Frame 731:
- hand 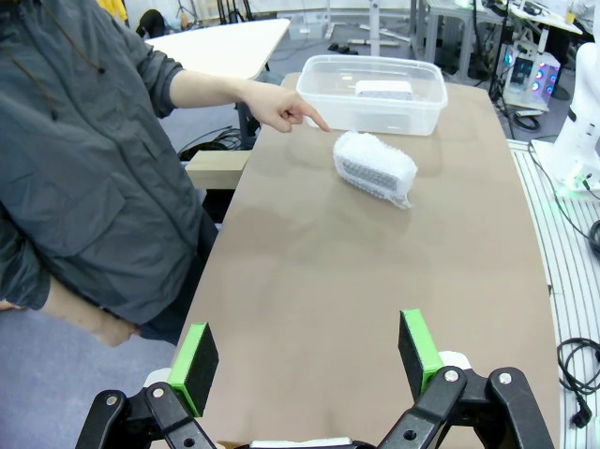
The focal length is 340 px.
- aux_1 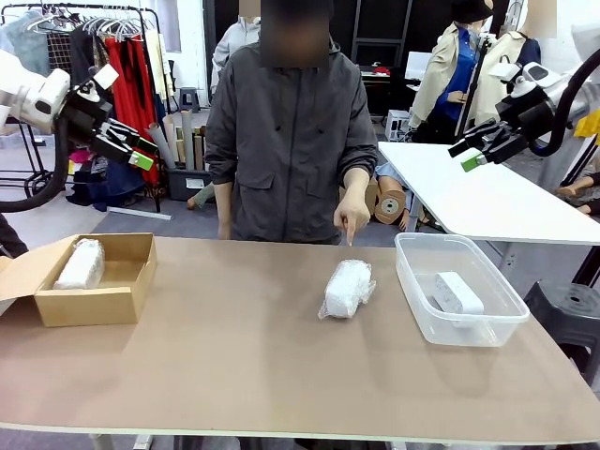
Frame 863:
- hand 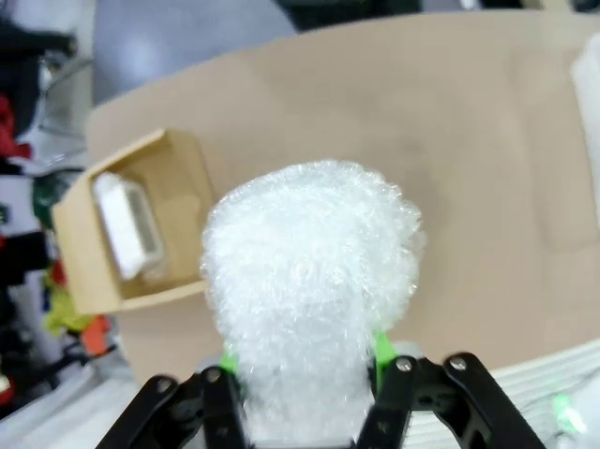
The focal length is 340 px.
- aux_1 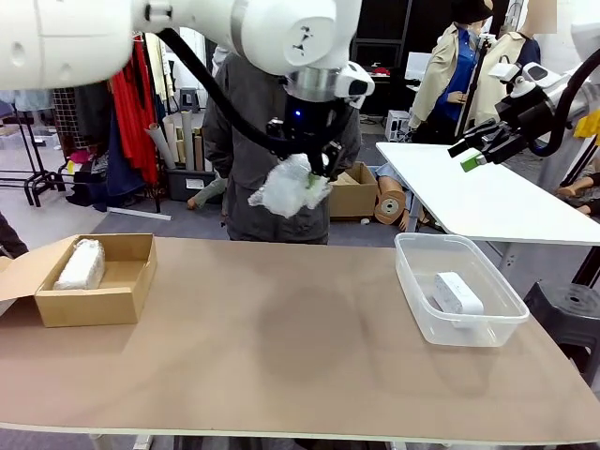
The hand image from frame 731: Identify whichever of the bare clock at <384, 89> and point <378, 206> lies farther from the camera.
the bare clock at <384, 89>
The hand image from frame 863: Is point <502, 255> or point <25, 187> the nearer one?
point <502, 255>
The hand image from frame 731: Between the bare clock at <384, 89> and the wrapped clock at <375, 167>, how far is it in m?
0.274 m
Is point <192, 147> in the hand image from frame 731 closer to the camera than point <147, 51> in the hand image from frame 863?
no
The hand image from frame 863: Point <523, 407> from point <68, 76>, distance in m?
2.644 m
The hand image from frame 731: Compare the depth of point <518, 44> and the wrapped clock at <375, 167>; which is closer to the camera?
the wrapped clock at <375, 167>
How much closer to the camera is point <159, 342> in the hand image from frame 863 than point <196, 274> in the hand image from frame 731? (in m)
0.154 m
